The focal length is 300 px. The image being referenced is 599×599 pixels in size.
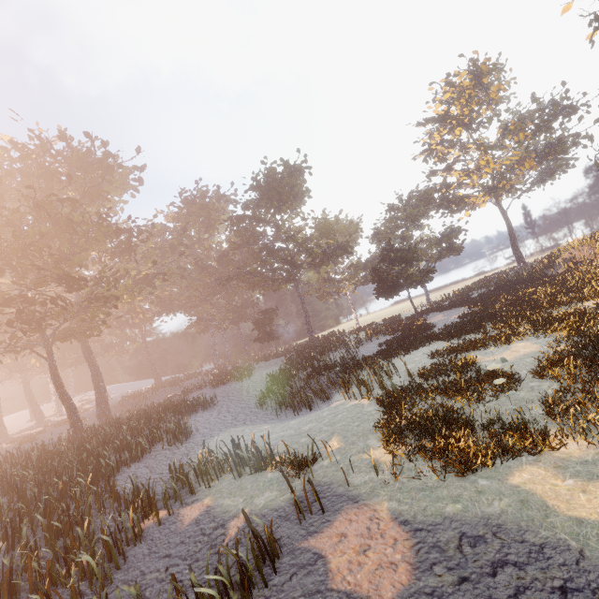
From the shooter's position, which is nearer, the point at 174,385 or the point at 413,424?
the point at 413,424

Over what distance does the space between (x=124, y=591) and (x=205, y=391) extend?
31481 mm

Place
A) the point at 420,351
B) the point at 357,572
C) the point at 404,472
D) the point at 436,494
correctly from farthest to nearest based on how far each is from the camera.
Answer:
1. the point at 420,351
2. the point at 404,472
3. the point at 436,494
4. the point at 357,572

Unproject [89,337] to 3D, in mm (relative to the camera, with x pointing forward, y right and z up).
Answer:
(30109, -21124, -3811)

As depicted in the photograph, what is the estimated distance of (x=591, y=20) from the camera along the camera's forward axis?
25.9 m

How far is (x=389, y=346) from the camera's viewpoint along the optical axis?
76.7ft

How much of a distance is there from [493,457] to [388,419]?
439cm

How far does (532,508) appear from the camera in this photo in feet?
18.5

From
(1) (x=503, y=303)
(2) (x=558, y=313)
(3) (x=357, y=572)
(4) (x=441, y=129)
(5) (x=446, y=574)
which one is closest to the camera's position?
(5) (x=446, y=574)

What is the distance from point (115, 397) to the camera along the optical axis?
59.6m

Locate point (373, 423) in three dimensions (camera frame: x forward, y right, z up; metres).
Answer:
(11.59, 2.88, -4.80)

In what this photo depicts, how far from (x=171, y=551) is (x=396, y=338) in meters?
21.9

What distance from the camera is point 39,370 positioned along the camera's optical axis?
185 ft

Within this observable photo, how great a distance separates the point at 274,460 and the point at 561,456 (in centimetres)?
838

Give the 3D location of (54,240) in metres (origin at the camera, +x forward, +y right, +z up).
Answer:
(28.75, -23.49, 5.71)

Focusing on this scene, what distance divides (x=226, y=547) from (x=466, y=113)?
192 ft

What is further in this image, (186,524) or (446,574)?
(186,524)

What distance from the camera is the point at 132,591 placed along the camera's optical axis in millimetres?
5902

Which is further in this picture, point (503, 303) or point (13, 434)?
point (13, 434)

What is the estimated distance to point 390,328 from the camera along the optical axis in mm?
31016

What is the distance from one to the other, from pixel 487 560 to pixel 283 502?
5.35 meters

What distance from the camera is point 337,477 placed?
8867mm

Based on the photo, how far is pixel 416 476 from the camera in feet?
25.2
